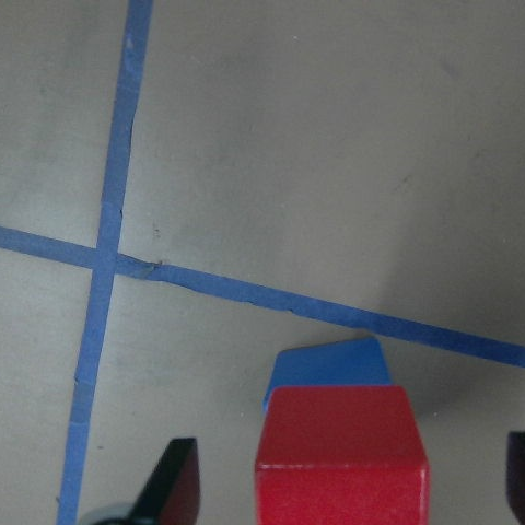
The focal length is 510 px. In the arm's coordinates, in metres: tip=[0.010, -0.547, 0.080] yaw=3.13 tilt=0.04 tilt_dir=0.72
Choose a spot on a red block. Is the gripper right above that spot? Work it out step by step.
Red block: at (342, 458)
Where the gripper would land: (349, 445)
Offset right in the picture ≈ -0.002 m
Offset up in the picture ≈ 0.006 m (measured in the arm's xy plane; from this camera angle, the point appears below the landing spot)
Picture right, in the arm's axes = (cos(yaw), sin(yaw)) = (cos(3.13), sin(3.13)) = (-1.000, 0.012)
Picture up, in the arm's axes = (-sin(yaw), cos(yaw)) = (-0.012, -1.000)
Move = offset right × picture right + offset up × picture up = -0.002 × (-1.000, 0.012) + 0.006 × (-0.012, -1.000) = (0.002, -0.006) m
Target = tip + move = (0.010, -0.547) + (0.002, -0.006) = (0.012, -0.553) m
Distance to move = √(0.002² + (-0.006)²) = 0.006 m
Lined up (within 0.02 m)? 0.006 < 0.02, so yes
